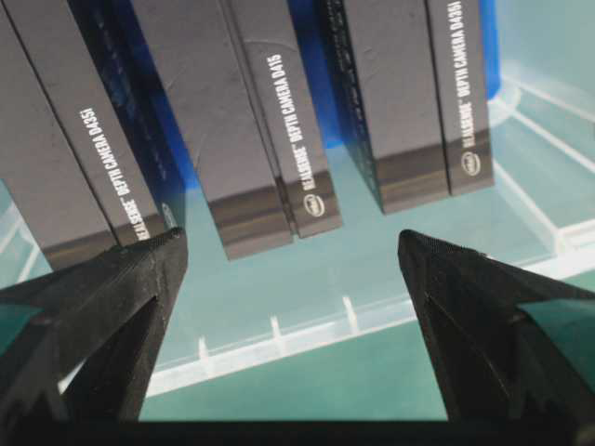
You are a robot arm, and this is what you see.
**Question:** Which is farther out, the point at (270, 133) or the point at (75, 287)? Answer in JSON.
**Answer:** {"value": "point at (270, 133)"}

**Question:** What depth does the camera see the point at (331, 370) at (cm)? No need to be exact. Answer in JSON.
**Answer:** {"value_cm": 45}

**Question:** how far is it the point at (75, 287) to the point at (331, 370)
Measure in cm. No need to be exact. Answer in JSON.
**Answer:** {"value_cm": 36}

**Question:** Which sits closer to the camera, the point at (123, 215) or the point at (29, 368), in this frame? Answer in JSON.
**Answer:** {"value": "point at (29, 368)"}

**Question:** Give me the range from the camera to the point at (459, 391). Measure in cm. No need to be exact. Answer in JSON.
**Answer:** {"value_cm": 13}

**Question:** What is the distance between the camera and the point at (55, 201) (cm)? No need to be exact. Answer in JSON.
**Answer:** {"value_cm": 24}

